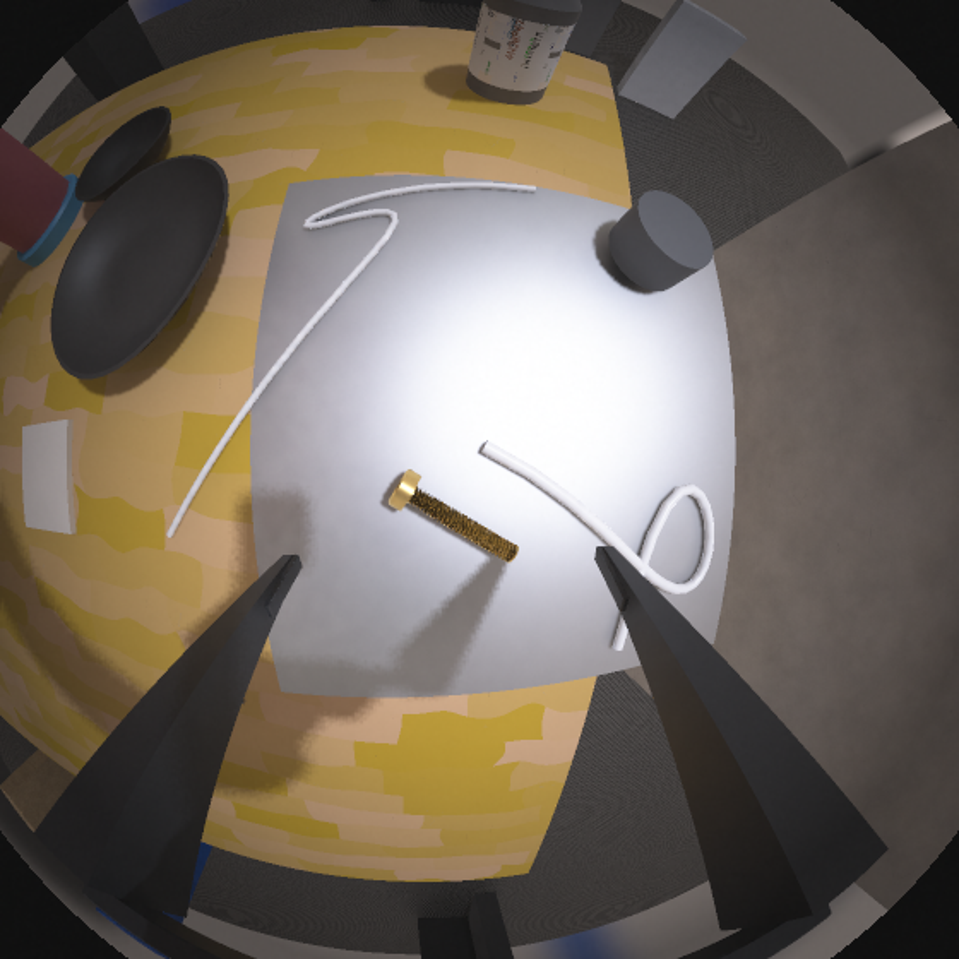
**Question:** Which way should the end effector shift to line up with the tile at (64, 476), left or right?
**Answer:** left

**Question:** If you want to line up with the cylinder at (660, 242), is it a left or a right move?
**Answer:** right

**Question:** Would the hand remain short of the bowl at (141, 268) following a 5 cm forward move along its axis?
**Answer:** yes

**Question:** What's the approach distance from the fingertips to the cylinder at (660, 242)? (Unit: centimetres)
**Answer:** 8.4 cm

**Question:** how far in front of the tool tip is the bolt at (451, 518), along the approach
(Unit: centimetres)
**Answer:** 4.2 cm

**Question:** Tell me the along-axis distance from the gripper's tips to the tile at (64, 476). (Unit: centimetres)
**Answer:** 2.8 cm

